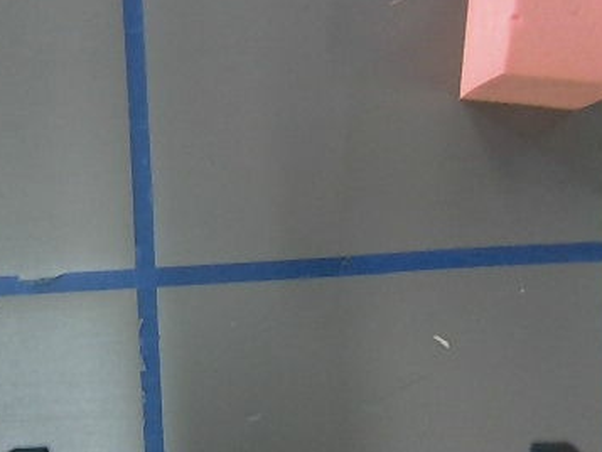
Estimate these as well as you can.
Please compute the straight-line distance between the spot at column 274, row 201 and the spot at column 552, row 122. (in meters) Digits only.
0.144
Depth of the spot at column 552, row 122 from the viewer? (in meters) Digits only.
0.409
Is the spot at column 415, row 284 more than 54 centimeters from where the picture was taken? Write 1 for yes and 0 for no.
0
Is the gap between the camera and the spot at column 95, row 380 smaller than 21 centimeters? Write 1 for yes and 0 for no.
0
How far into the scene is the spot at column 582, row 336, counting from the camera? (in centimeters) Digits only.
40.8
